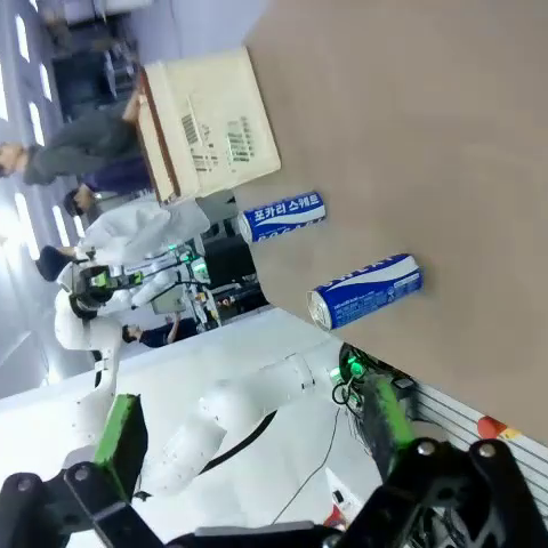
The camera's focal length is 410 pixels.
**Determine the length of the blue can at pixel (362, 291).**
That's around 142 millimetres.

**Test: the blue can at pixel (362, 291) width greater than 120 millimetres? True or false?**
False.

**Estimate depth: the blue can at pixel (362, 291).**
That's 446 millimetres.

